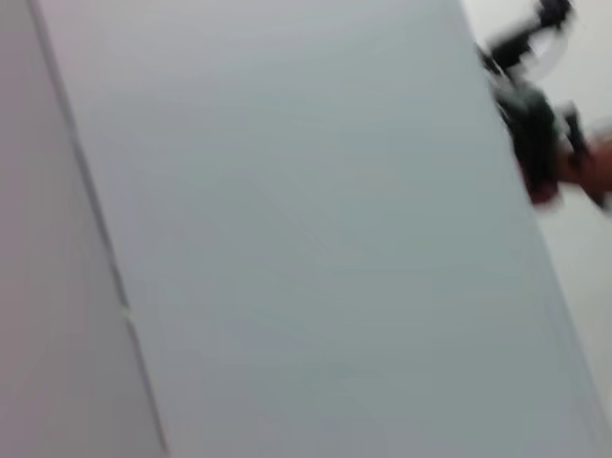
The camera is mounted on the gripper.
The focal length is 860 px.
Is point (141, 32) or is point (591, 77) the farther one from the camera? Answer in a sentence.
Point (591, 77) is deeper.

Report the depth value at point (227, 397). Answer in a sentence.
Point (227, 397) sits about 82.1 centimetres away.

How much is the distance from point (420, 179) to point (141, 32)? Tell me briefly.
Around 29.8 centimetres, point to point.

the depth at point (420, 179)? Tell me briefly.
Approximately 79.0 centimetres.

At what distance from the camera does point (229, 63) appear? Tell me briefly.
81.6 centimetres from the camera.

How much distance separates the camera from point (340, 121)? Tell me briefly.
80.0 centimetres.

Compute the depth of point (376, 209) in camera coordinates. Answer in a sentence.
I'd say 79.6 centimetres.

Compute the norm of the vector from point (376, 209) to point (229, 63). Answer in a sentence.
The distance is about 19.4 centimetres.

